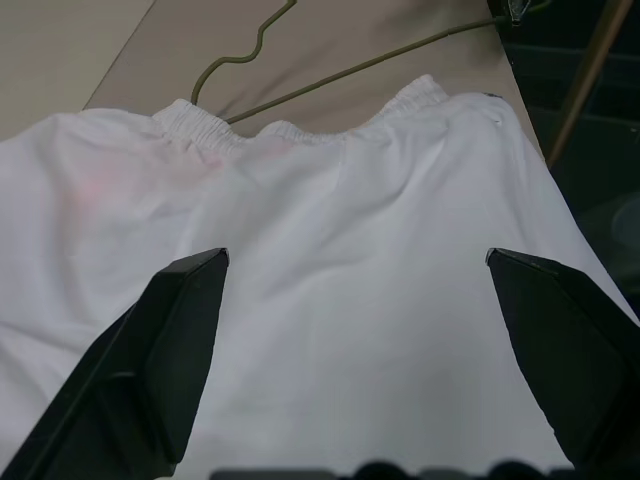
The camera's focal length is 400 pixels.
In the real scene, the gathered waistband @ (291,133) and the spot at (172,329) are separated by 21 cm, point to point.
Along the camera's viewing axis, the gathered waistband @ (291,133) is 26 cm out.
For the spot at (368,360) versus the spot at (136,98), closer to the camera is the spot at (368,360).
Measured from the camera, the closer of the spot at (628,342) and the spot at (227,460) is the spot at (628,342).
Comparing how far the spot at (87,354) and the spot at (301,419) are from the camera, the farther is the spot at (301,419).
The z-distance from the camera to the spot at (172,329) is 7 cm.
